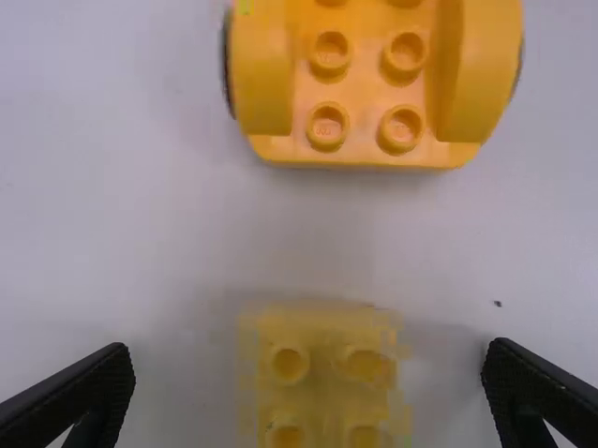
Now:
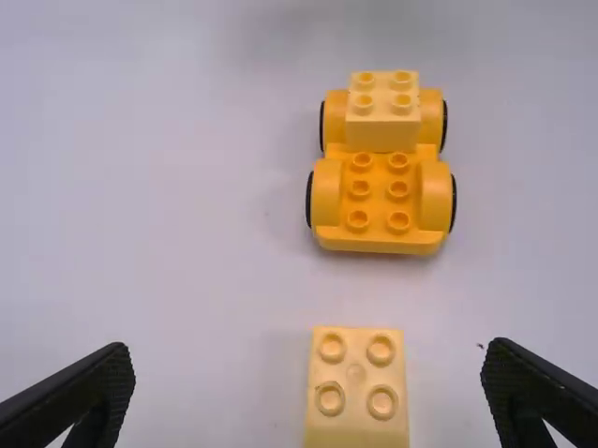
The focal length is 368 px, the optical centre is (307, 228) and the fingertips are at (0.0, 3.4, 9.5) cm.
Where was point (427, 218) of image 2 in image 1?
[455, 122]
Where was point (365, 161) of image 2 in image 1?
out of view
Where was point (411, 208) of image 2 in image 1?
[426, 96]
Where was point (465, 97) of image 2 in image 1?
out of view
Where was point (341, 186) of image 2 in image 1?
[292, 46]
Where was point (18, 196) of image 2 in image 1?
out of view
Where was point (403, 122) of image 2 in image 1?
out of view
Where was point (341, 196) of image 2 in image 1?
[293, 69]
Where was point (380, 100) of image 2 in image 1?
out of view
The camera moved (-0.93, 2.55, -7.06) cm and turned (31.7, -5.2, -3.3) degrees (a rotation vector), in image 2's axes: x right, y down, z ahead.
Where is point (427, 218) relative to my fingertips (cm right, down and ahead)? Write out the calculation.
In image 1: (455, 122)
Lens distortion: small
Corrected for the turn = (455, 122) rotated by (-31.7, 5.2, 3.3) degrees = (497, 341)
Disparity in y = 341 - 218 = 123 px
Pixels from centre = 341 - 228 = 113 px
Depth = (focal length · move down - pixels from centre · move ahead) / disparity = (368 · 2.55 - 113 · (-7.06)) / 123 = (938.4 - (-797.78)) / 123 = 1736.18 / 123 = 14.1 cm
Right of the camera = (x - centre x) · depth / focal length = (427 - 307) · 14.1 / 368 = 4.6 cm
Down from the camera = (y - centre y) · depth / focal length = (218 - 228) · 14.1 / 368 = -0.4 cm
From the fingertips = (right, down, depth) - fingertips = (4.6, -0.4, 14.1) - (0.0, 3.4, 9.5) = (4.6, -3.8, 4.6) cm
Between the fingers? no
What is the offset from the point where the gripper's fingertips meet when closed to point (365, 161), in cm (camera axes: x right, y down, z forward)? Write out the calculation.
In image 1: out of view, so can't triangulate
Depth ≈ 16.5 cm
Right of the camera = (x - centre x) · depth / focal length = (365 - 307) · 16.5 / 368 = 2.6 cm
Down from the camera = (y - centre y) · depth / focal length = (161 - 228) · 16.5 / 368 = -3.0 cm
From the fingertips = (right, down, depth) - fingertips = (2.6, -3.0, 16.5) - (0.0, 3.4, 9.5) = (2.6, -6.4, 7.0) cm
Between the fingers? no
